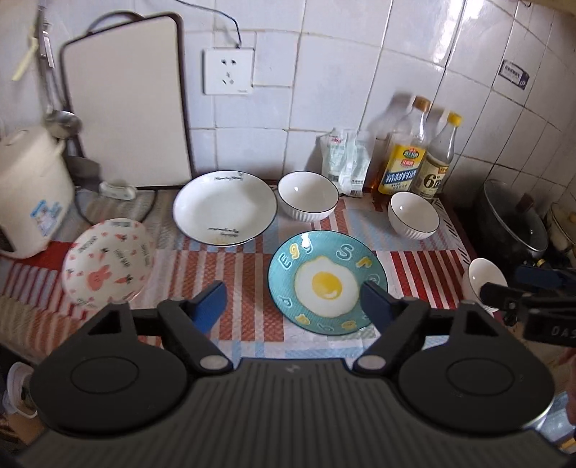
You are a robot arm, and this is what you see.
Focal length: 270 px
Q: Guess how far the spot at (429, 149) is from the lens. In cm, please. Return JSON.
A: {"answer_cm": 54.1}
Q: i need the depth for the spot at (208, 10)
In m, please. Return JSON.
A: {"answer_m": 0.337}
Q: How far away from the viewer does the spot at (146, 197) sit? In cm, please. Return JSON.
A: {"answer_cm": 52.5}
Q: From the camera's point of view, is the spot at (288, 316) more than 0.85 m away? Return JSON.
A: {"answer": false}
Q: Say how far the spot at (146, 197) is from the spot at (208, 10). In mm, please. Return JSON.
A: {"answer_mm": 399}
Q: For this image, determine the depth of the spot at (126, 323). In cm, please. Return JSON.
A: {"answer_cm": 7.2}
